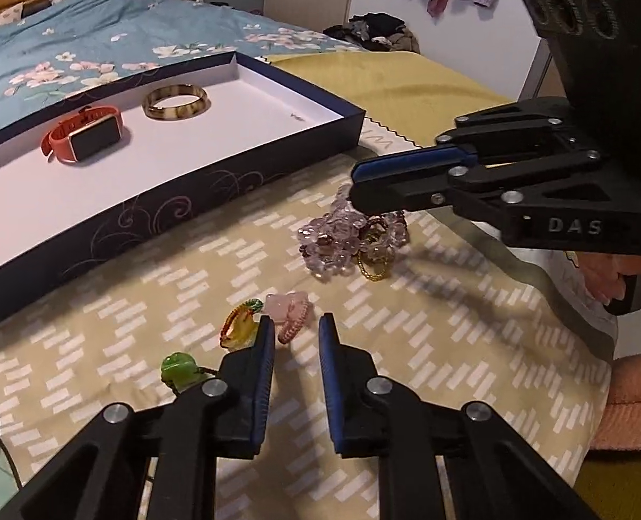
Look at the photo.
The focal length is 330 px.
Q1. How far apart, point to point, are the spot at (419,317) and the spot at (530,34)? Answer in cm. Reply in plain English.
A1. As the crow flies, the spot at (419,317) to the spot at (530,34) is 163 centimeters.

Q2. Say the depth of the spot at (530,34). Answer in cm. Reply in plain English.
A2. The spot at (530,34) lies at roughly 99 centimeters from the camera.

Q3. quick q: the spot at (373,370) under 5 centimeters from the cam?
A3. No.

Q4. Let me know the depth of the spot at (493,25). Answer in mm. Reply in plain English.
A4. In this image, the depth of the spot at (493,25) is roughly 1099 millimeters.

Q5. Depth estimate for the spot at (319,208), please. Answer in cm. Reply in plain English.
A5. The range from the camera to the spot at (319,208) is 20 centimeters.

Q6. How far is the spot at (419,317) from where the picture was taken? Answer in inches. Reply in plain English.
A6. Measured from the camera, the spot at (419,317) is 6 inches away.

